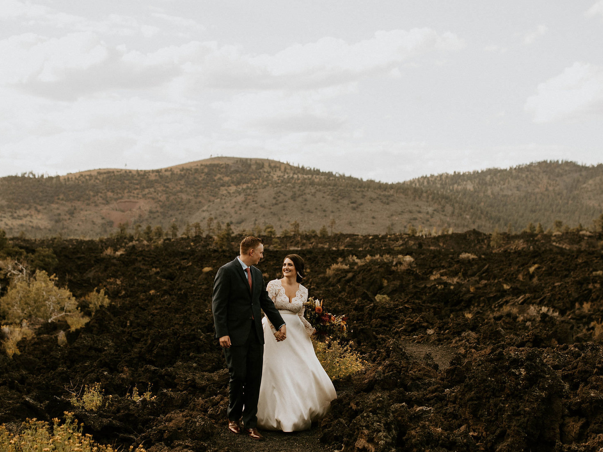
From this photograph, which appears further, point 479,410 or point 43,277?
point 43,277

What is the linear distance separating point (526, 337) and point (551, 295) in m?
4.32

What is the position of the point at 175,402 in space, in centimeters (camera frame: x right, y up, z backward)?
(-160, -225, -737)

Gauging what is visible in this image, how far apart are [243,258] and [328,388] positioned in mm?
1976

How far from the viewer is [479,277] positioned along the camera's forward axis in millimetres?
18436

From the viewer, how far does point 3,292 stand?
19.1m

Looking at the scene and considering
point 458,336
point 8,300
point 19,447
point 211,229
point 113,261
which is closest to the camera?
point 19,447

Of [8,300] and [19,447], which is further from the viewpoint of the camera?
[8,300]

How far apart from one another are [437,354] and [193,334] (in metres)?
4.57

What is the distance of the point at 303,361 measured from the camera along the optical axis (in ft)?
21.9

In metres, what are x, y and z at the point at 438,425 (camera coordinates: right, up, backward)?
(1.35, -1.97, -5.78)

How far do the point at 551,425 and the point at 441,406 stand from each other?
1227 millimetres

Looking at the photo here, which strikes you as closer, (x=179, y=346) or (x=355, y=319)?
(x=179, y=346)

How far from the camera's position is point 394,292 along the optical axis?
54.6 ft

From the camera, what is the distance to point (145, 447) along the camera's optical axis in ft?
19.8

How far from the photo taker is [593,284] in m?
14.0

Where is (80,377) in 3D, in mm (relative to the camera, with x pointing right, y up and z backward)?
(-3278, -2254, -8600)

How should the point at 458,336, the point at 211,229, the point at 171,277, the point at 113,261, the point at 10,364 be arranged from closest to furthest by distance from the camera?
the point at 10,364 < the point at 458,336 < the point at 171,277 < the point at 113,261 < the point at 211,229

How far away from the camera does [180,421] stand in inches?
249

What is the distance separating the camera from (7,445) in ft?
14.9

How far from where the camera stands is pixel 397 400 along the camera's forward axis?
6.72 metres

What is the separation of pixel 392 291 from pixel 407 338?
421 cm

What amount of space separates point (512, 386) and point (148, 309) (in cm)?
1118
